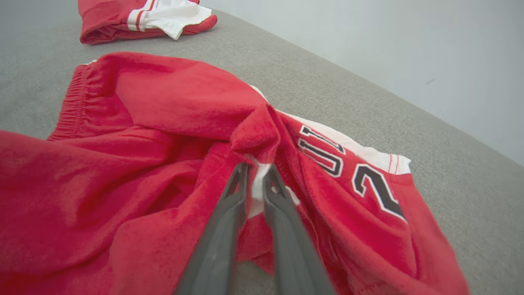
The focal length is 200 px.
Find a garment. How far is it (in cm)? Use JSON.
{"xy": [115, 19], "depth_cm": 24.6}
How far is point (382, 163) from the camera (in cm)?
16.4
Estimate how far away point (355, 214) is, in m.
0.098
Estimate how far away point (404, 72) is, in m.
0.408
